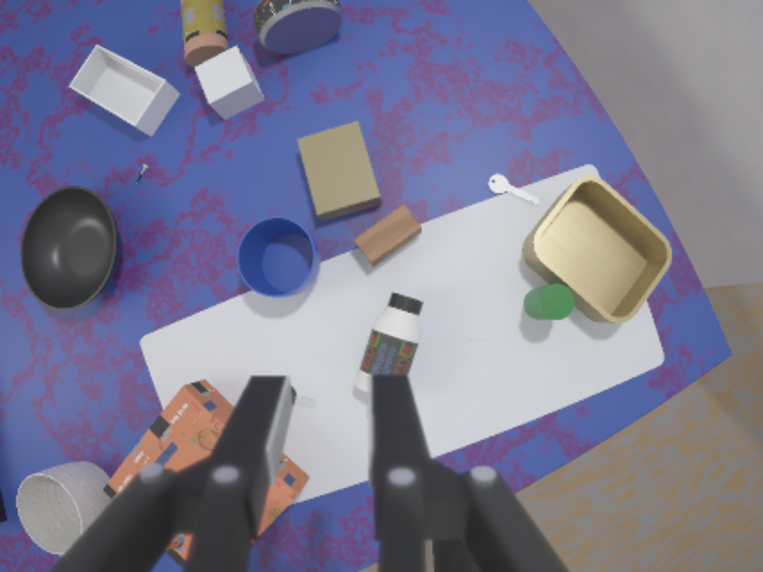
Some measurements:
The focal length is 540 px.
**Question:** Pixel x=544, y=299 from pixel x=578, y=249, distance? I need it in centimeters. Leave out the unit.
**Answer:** 9

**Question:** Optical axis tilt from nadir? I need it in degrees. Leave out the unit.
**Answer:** 5

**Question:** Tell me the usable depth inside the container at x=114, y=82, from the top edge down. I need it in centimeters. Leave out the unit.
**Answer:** 4

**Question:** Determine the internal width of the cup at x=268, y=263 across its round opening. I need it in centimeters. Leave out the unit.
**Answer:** 7

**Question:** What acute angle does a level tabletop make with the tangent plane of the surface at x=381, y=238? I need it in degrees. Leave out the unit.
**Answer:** 0

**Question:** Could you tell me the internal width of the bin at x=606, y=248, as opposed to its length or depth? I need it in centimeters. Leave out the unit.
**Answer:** 9

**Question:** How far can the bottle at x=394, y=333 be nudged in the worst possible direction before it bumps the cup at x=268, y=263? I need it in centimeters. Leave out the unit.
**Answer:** 6

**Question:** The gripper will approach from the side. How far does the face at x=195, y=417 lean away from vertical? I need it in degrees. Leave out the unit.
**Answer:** 89

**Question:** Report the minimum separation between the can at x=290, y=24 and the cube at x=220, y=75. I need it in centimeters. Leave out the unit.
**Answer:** 2

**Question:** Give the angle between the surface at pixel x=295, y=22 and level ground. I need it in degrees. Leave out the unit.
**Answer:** 89

